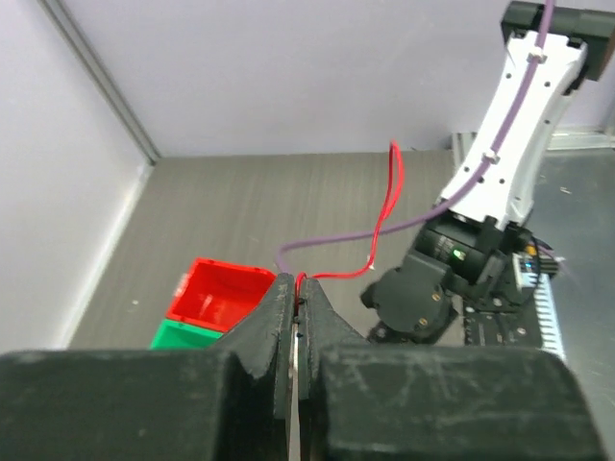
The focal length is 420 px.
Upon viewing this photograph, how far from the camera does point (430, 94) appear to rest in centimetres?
80.6

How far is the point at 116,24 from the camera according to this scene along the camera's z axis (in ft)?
2.551

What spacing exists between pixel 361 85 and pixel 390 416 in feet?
2.756

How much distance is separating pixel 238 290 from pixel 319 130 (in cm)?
39.2

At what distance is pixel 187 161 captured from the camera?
3.341ft

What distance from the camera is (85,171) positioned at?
0.846 metres

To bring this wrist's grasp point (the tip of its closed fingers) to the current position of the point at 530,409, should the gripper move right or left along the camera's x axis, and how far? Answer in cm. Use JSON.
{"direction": "right", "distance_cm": 2.2}

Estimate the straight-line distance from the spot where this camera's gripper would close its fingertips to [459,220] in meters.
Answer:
0.301

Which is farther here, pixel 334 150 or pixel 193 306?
pixel 334 150

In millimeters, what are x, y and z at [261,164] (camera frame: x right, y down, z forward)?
(-106, -152, 961)

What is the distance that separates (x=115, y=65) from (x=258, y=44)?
31.8 centimetres

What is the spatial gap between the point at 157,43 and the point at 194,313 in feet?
1.720

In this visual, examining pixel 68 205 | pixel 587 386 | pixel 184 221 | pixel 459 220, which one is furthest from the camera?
pixel 184 221

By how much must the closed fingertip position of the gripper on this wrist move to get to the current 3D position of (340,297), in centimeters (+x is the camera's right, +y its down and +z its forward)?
(6.2, 9.8, 57.6)

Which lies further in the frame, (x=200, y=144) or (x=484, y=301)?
(x=200, y=144)

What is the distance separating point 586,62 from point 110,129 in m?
0.881

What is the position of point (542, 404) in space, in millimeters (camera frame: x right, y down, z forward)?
(18, 13, 32)

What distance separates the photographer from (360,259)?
0.761 meters

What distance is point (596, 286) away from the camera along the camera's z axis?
2.132 ft

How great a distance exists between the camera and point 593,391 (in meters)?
0.567

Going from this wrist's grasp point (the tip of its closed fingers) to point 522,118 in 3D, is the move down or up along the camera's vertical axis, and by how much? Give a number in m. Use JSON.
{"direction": "up", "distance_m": 0.121}

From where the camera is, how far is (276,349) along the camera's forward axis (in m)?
0.083

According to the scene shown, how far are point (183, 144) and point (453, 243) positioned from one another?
789mm

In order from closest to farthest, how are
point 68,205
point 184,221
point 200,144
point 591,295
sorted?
point 591,295
point 68,205
point 184,221
point 200,144

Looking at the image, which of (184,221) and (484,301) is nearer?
(484,301)

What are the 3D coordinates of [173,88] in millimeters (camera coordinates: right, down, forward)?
(-287, -303, 881)

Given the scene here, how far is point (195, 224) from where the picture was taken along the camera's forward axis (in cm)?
89.0
